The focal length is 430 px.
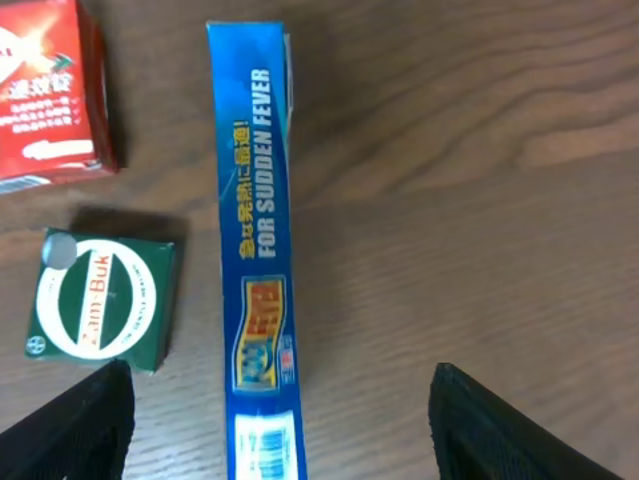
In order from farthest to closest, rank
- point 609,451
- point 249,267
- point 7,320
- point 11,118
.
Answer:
point 609,451
point 7,320
point 11,118
point 249,267

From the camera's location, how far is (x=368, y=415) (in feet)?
0.764

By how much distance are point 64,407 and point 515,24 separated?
0.288 m

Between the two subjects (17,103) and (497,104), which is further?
(497,104)

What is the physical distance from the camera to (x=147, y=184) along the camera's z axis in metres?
0.226

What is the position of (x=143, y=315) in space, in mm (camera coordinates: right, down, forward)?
(-82, 35, 195)

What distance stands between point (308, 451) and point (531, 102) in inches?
9.05

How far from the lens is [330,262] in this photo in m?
0.236

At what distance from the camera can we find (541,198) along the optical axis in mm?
253

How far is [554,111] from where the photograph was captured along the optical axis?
0.844 ft

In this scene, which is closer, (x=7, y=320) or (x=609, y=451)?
(x=7, y=320)

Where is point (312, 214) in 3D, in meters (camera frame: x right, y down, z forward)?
(-0.005, -0.014, 0.236)

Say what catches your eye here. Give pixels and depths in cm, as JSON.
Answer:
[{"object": "green Zam-Buk box", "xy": [105, 300], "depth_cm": 19.3}, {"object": "red box", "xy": [23, 92], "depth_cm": 18.7}, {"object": "blue box", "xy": [257, 240], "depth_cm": 12.8}]

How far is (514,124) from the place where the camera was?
25.4 centimetres

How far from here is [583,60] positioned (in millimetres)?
262

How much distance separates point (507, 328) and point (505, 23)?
0.174 m

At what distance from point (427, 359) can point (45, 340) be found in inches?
7.57

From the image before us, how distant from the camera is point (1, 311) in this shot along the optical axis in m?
0.212
